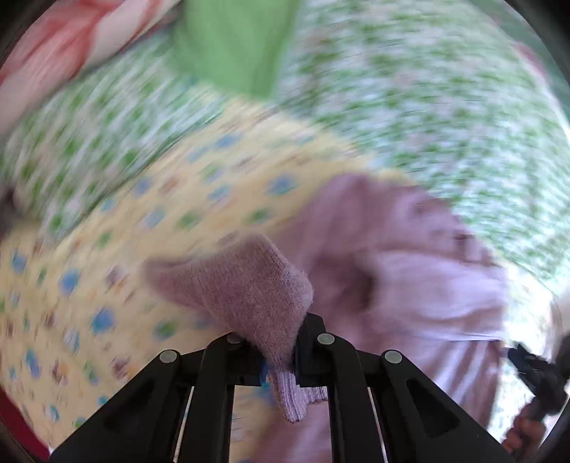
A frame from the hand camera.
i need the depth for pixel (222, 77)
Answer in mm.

The depth is 346 millimeters.

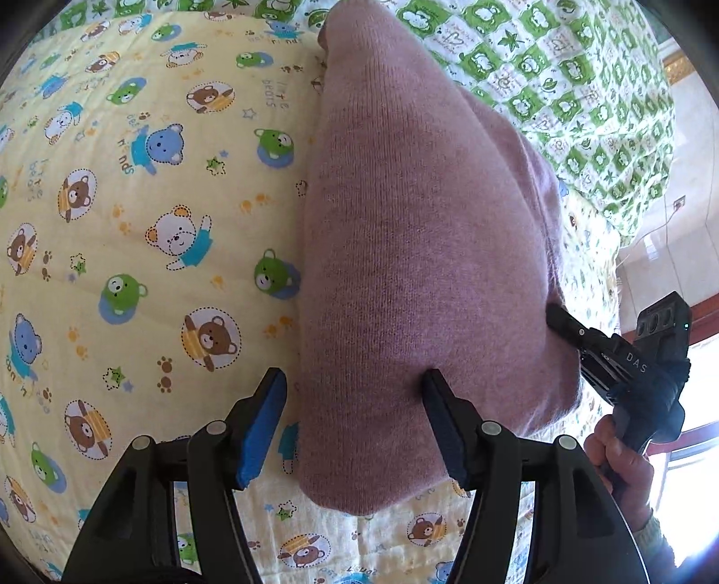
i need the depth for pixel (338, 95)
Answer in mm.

The depth is 117 millimeters.

